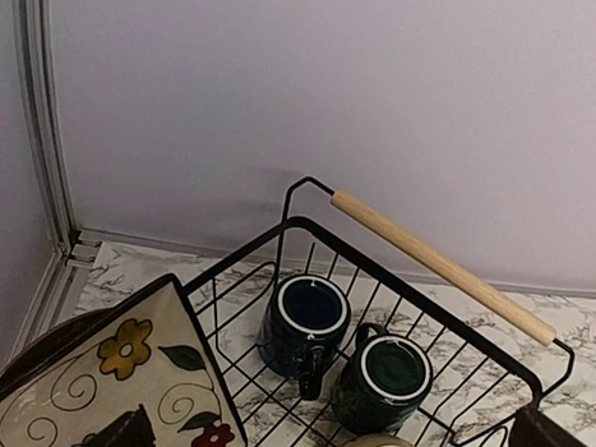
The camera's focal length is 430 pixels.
Reply with right or left: which side of the flowered square plate near (143, 354) is the blue mug near (308, 316) on in the image?
Right.

Moving the teal mug near (384, 382) horizontally to reach the flowered square plate near (143, 354): right or left?
Left.

gripper goes 30 centimeters forward, fingertips short of the teal mug near (384, 382)? Write 1 for yes and 0 for no.
0

